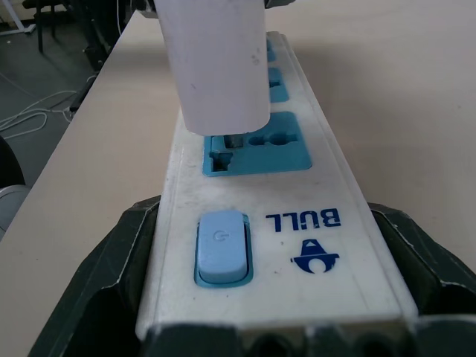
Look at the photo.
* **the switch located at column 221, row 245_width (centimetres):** 1.1
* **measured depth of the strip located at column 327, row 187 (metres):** 0.079
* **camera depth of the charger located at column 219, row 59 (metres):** 0.065
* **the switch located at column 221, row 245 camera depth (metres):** 0.067
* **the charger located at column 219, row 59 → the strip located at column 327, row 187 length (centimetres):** 4.3
